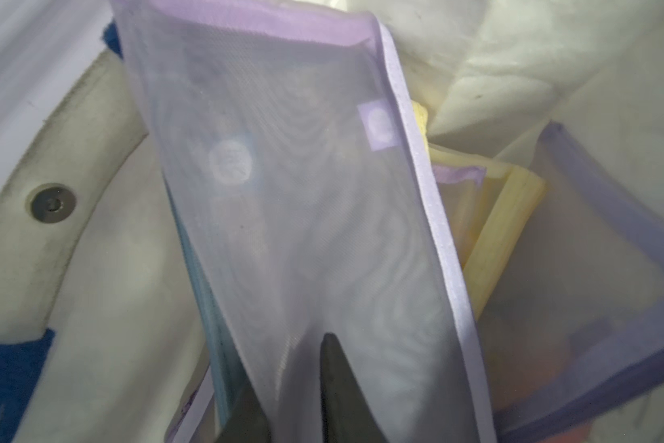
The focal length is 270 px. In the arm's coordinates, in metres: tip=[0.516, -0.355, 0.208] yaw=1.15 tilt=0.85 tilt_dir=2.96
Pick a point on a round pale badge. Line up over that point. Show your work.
Round pale badge: at (230, 157)
Going straight down, the gripper lands at: (292, 350)
Error right in the picture ≈ -0.019 m
Error up in the picture ≈ 0.062 m
Picture right, in the arm's axes = (cos(yaw), sin(yaw)) = (cos(1.15), sin(1.15)) = (0.408, 0.913)
Picture up, in the arm's axes = (-sin(yaw), cos(yaw)) = (-0.913, 0.408)
Move = error right * picture right + error up * picture up = -0.019 * (0.408, 0.913) + 0.062 * (-0.913, 0.408) = (-0.064, 0.008) m
New position = tip + move = (0.516, -0.355) + (-0.064, 0.008) = (0.452, -0.347) m
Length of the move = sqrt((-0.064)^2 + 0.008^2) = 0.064 m
Lined up to begin with (within 0.02 m)? 0.064 >= 0.02, so no
